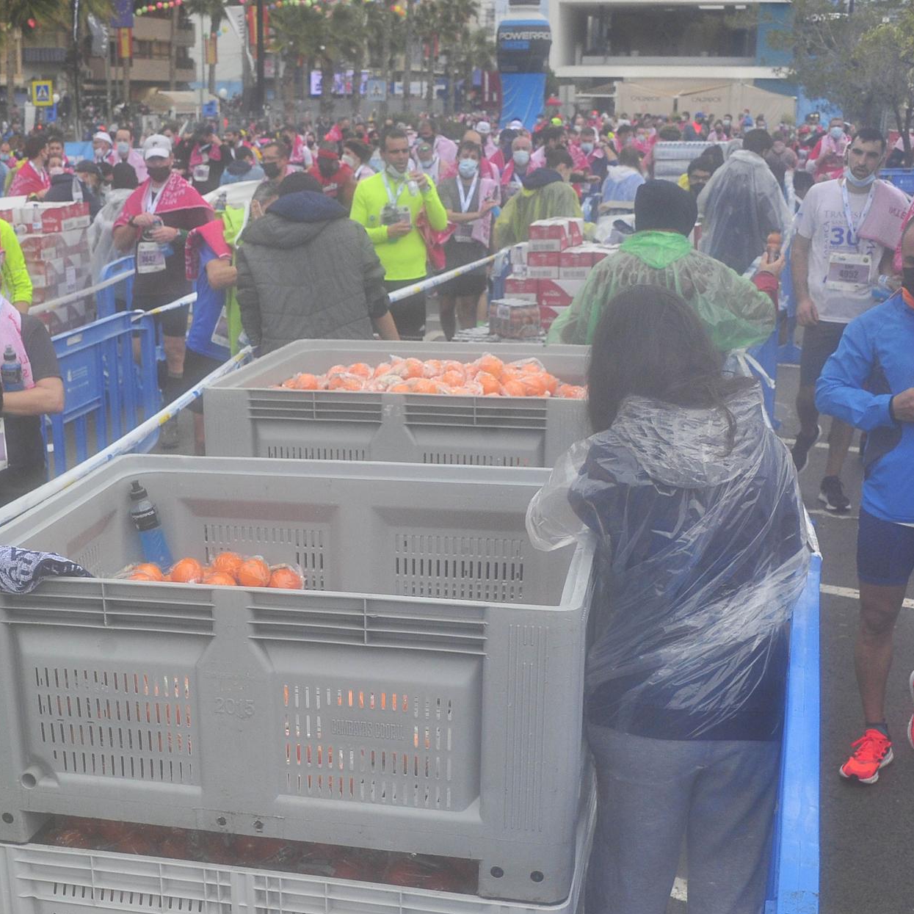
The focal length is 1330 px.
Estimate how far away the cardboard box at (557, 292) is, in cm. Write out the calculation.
Opposite edges: (536, 280), (583, 283)
Physical size: about 29.1 cm
Size in the image = sqrt((583 - 536)^2 + (283 - 280)^2) = 47 px
Distance = focal length * physical size / size in the image = 1330 * 29.1 / 47 = 823.5 cm
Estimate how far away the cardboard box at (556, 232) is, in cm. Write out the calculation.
Opposite edges: (528, 238), (583, 233)
Physical size: about 35.2 cm
Size in the image = sqrt((583 - 528)^2 + (238 - 233)^2) = 55 px
Distance = focal length * physical size / size in the image = 1330 * 35.2 / 55 = 851.2 cm
